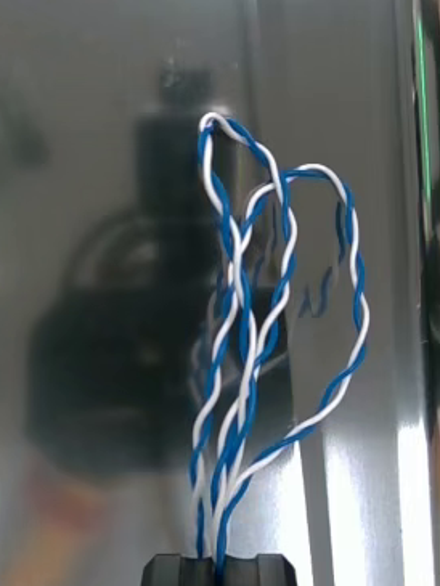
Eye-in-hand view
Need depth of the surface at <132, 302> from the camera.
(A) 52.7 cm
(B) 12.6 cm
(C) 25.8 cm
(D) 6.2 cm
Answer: B
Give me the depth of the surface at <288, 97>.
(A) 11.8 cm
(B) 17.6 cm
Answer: A
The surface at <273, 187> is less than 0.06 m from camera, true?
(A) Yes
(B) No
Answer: B
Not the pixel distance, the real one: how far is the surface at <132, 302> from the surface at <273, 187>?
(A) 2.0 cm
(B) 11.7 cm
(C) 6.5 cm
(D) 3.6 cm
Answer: D
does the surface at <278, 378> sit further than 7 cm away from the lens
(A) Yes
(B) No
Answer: A
